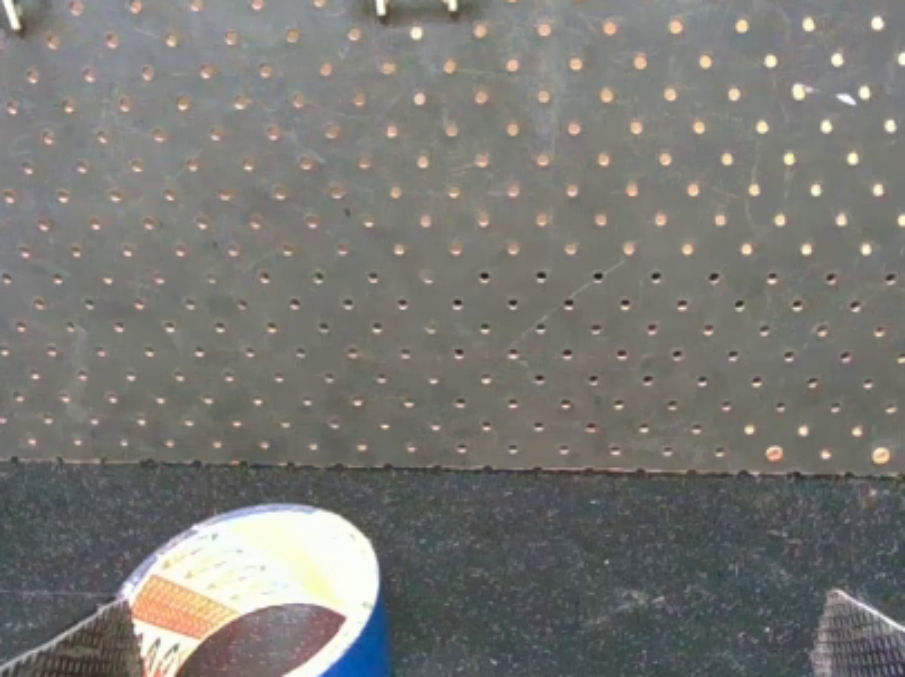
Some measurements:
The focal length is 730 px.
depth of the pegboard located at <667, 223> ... 311 millimetres.
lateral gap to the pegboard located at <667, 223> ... 76 millimetres right.
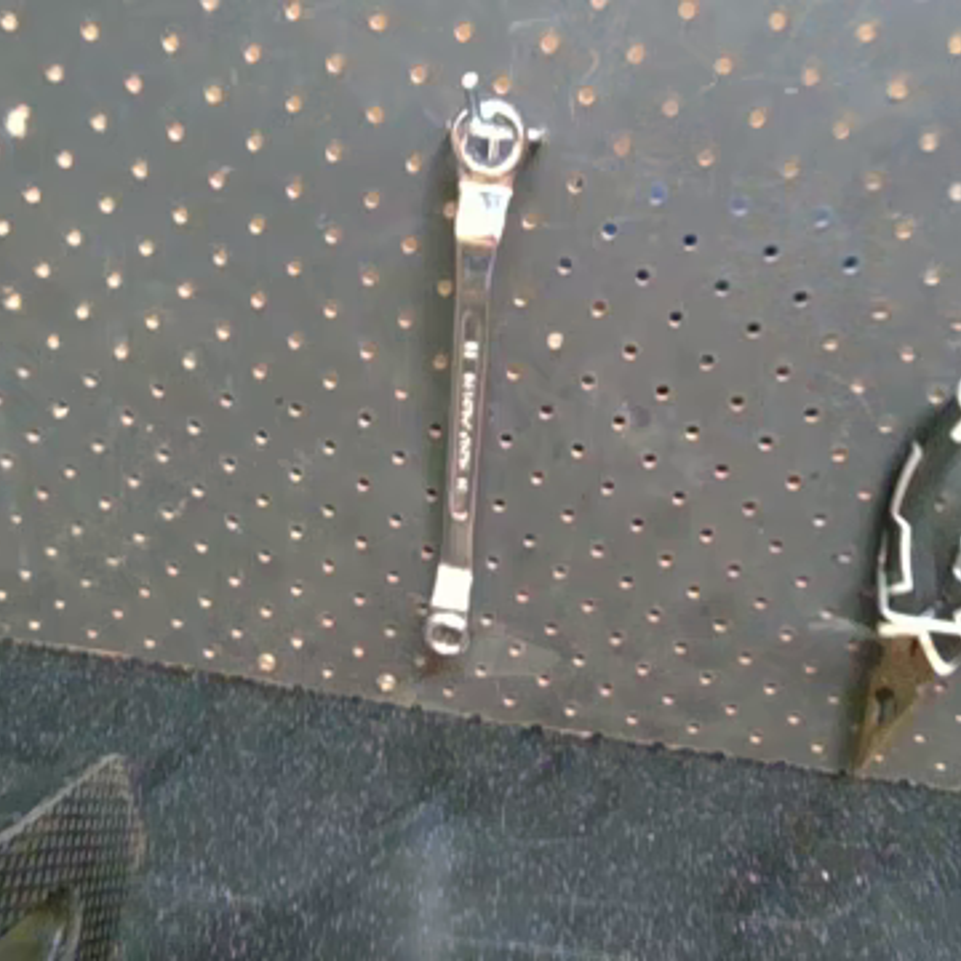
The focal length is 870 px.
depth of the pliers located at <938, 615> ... 296 millimetres.
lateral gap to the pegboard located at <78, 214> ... 169 millimetres left.
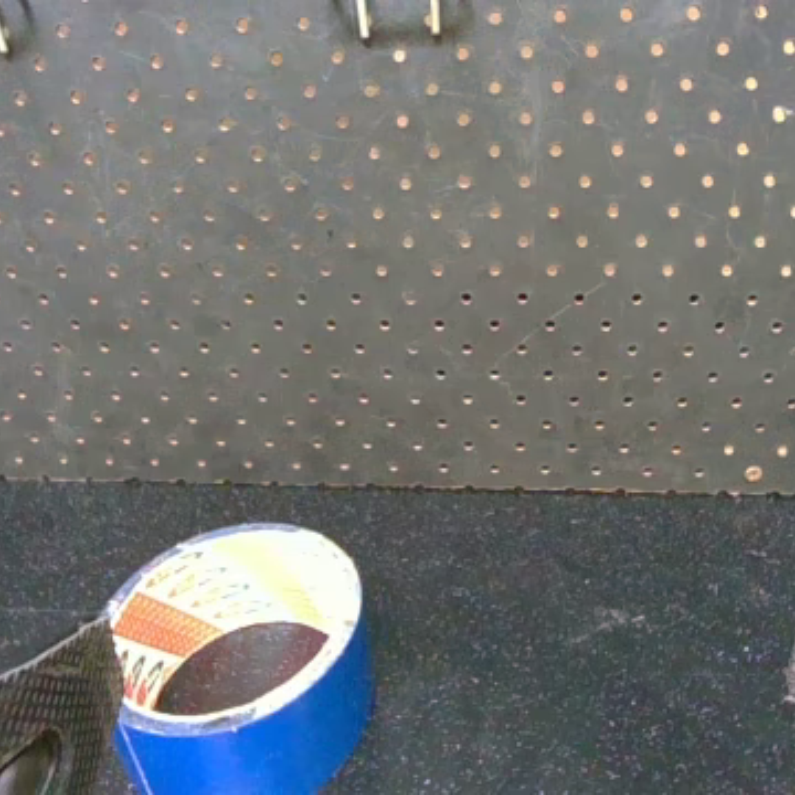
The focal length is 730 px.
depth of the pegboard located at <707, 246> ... 309 millimetres.
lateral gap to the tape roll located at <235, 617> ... 93 millimetres left.
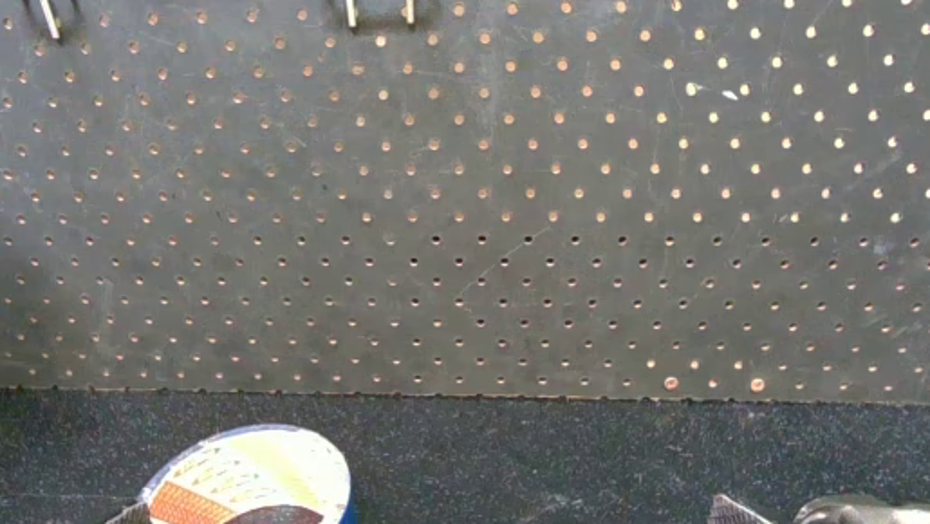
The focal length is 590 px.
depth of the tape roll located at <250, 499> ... 296 millimetres.
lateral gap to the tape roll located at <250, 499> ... 93 millimetres left.
